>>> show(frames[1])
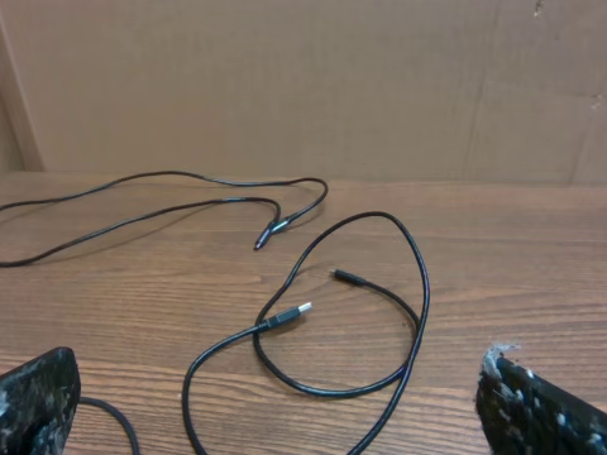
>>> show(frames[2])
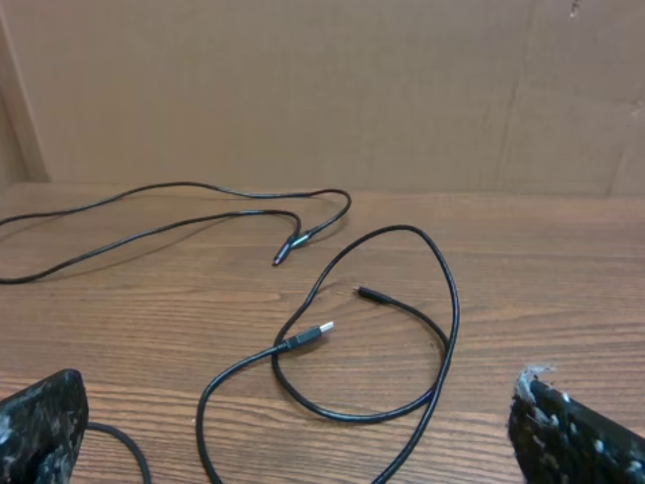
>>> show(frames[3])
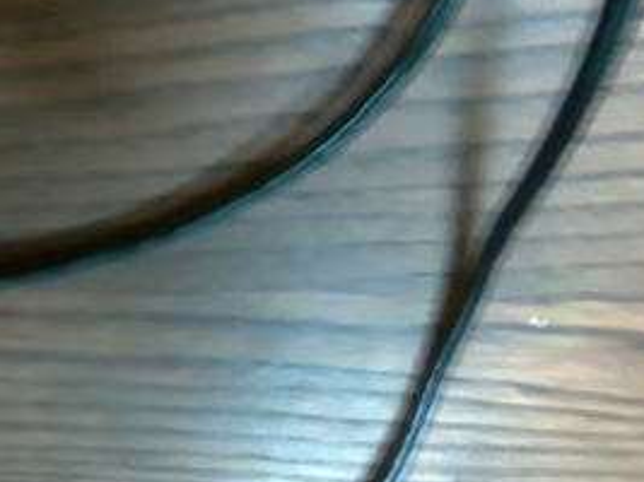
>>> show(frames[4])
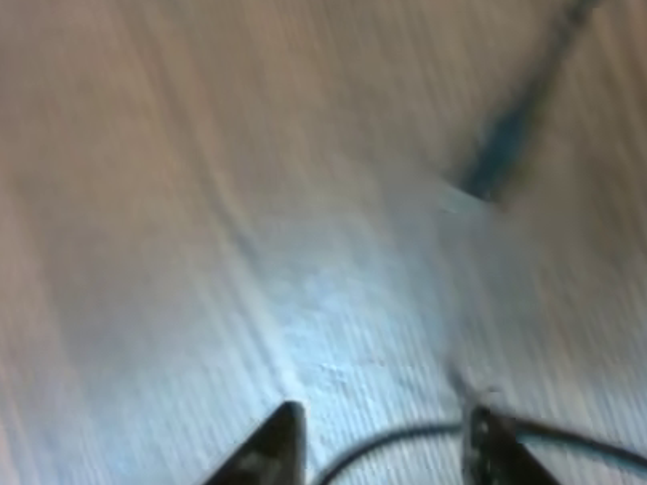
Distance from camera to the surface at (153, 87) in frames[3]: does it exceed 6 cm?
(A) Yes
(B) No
(A) Yes
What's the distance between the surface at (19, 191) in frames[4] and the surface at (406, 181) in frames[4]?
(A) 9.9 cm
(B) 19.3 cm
(B) 19.3 cm
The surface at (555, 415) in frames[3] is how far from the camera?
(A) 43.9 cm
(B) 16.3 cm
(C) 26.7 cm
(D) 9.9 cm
(B) 16.3 cm
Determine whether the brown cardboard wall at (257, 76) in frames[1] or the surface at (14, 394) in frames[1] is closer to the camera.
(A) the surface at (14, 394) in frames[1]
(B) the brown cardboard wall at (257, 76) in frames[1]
(A) the surface at (14, 394) in frames[1]
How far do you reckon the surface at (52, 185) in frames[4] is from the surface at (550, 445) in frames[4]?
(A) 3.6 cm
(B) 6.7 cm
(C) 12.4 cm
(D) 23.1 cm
(D) 23.1 cm
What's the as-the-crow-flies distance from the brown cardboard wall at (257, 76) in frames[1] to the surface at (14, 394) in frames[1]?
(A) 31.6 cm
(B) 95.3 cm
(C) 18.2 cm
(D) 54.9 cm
(D) 54.9 cm
